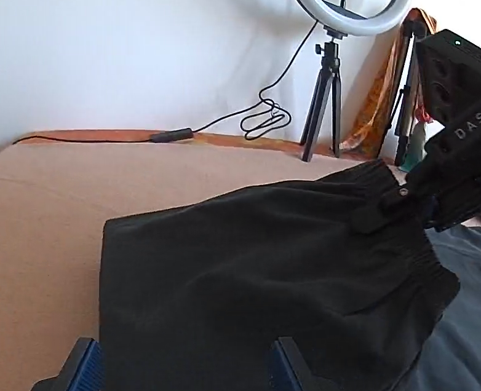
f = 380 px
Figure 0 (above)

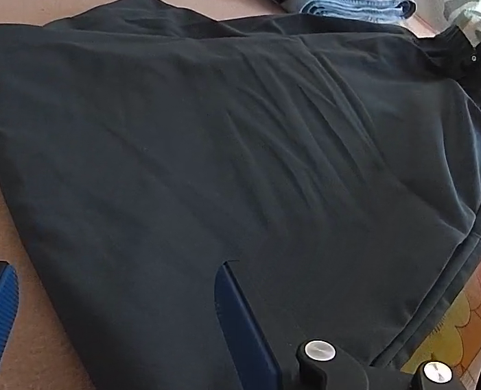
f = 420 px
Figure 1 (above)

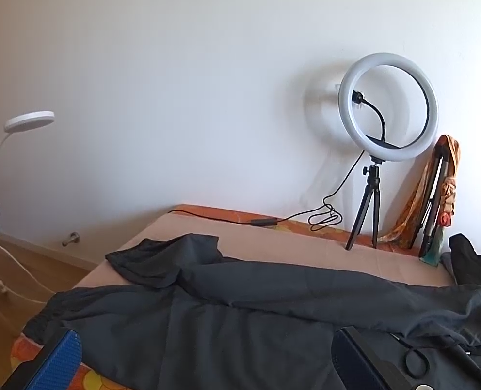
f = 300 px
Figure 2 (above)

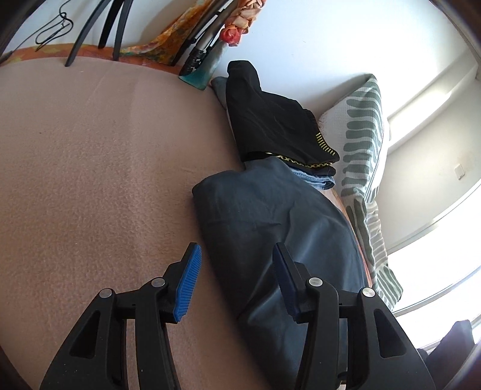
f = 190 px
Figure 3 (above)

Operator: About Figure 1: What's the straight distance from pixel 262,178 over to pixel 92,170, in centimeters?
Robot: roughly 8.9 centimetres
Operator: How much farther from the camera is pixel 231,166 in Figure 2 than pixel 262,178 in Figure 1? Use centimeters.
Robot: 60.7 centimetres
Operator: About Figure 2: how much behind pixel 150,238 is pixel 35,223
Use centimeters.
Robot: roughly 46.0 centimetres
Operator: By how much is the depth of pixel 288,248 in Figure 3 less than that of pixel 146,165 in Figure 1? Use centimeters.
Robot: 3.2 centimetres
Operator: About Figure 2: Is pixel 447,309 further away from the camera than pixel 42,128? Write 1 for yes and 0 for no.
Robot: 0
